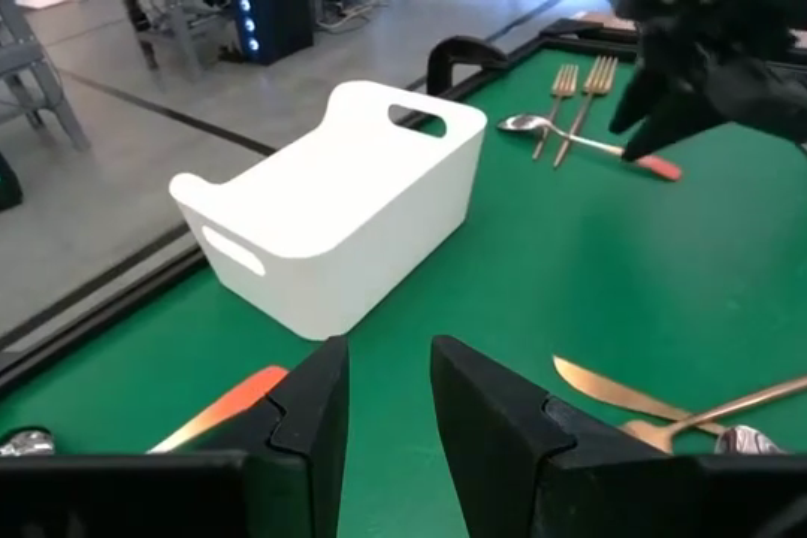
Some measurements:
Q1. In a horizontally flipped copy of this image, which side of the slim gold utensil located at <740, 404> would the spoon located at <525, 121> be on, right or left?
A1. right

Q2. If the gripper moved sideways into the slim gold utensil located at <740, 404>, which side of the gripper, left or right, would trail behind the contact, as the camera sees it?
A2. left

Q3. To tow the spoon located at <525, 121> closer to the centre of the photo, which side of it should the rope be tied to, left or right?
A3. left

